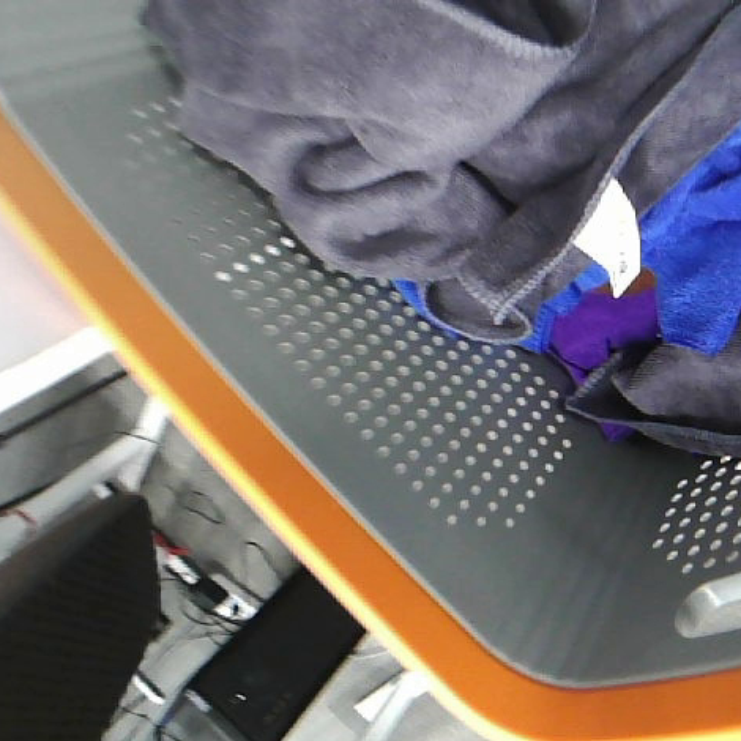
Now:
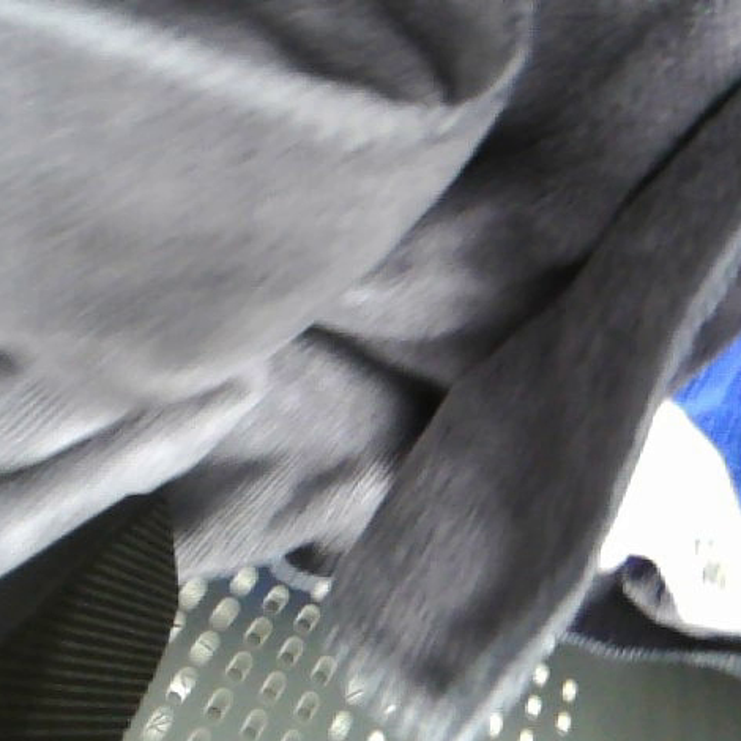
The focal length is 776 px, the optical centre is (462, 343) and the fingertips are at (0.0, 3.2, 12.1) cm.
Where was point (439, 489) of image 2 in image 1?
[519, 225]
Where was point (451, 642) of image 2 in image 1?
[508, 275]
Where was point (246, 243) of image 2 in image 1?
[466, 90]
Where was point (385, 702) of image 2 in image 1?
[475, 295]
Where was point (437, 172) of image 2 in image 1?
[546, 74]
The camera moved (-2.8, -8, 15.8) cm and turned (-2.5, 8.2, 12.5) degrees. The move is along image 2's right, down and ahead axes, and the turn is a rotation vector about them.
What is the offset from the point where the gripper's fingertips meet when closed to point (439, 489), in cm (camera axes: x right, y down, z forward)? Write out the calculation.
Match in image 1: (519, 225)
Lens distortion: small
Without the rotation = (519, 225) rotated by (2.5, -8.2, -12.5) degrees = (378, 193)
Parallax in y = 193 - 489 = -296 px
Pixels from centre = 193 - 343 = -150 px
Depth = (focal length * move down - pixels from centre * move ahead) / parallax = (776 * (-8) - (-150) * 15.8) / (-296) = (-6208 - (-2370)) / (-296) = -3838 / (-296) = 13.0 cm
Right of the camera = (x - centre x) * depth / focal length = (439 - 462) * 13.0 / 776 = -0.4 cm
Down from the camera = (y - centre y) * depth / focal length = (489 - 343) * 13.0 / 776 = 2.4 cm
Offset = (right, down, depth) - fingertips = (-0.4, 2.4, 13.0) - (0.0, 3.2, 12.1) = (-0.4, -0.8, 0.9) cm
Would closing now pinch that exact spot? maybe
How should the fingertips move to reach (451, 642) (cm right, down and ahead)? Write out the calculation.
Match in image 1: (508, 275)
Lens distortion: small
Without the rotation = (508, 275) rotated by (2.5, -8.2, -12.5) degrees = (378, 244)
Parallax in y = 244 - 642 = -398 px
Pixels from centre = 244 - 343 = -99 px
Depth = (focal length * move down - pixels from centre * move ahead) / parallax = (776 * (-8) - (-99) * 15.8) / (-398) = (-6208 - (-1564.2)) / (-398) = -4643.8 / (-398) = 11.7 cm
Right of the camera = (x - centre x) * depth / focal length = (451 - 462) * 11.7 / 776 = -0.2 cm
Down from the camera = (y - centre y) * depth / focal length = (642 - 343) * 11.7 / 776 = 4.5 cm
Offset = (right, down, depth) - fingertips = (-0.2, 4.5, 11.7) - (0.0, 3.2, 12.1) = (-0.2, 1.3, -0.4) cm
Would closing now pinch that exact spot? maybe
